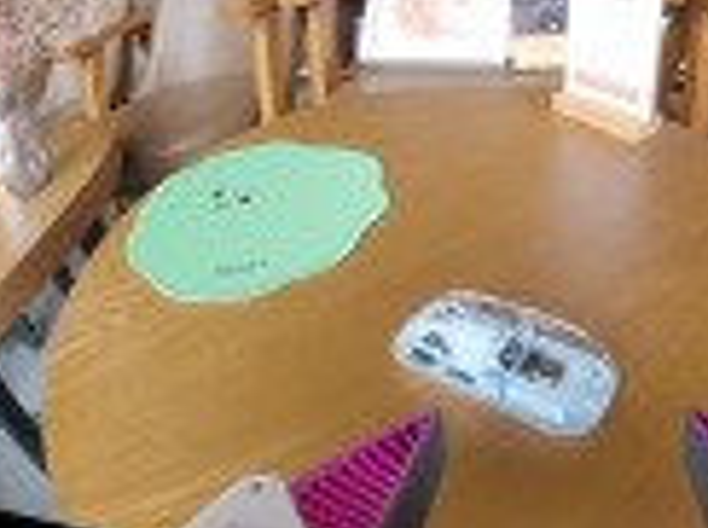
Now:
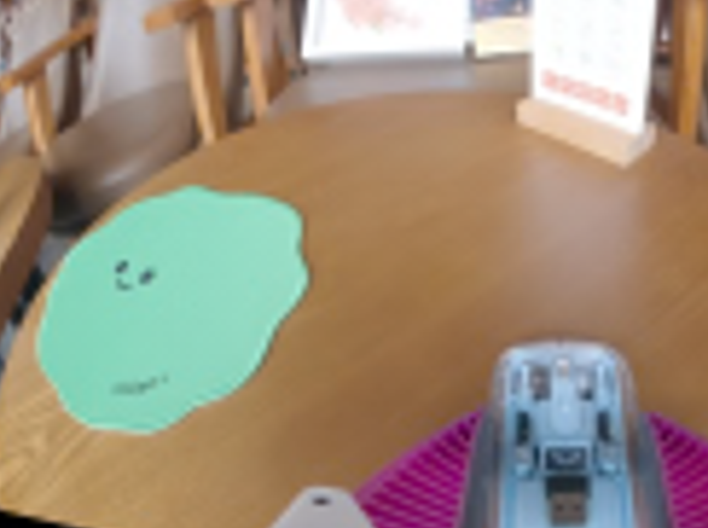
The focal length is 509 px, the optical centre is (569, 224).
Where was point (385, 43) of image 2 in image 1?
[434, 52]
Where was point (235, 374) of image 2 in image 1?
[328, 258]
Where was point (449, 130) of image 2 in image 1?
[498, 113]
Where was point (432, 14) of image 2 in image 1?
[476, 28]
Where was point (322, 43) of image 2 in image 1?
[378, 47]
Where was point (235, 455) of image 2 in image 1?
[325, 308]
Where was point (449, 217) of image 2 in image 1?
[499, 168]
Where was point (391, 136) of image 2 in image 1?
[451, 114]
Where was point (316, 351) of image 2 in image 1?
[397, 244]
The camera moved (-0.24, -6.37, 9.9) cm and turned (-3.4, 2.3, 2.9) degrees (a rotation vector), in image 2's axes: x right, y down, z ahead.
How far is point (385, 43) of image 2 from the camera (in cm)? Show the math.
Match in image 1: (434, 52)
Lens distortion: too large to triangulate
Depth by eye ≈ 80.4 cm
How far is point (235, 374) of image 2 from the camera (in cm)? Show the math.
Match in image 1: (328, 258)
Lens distortion: too large to triangulate
Depth by eye ≈ 21.0 cm
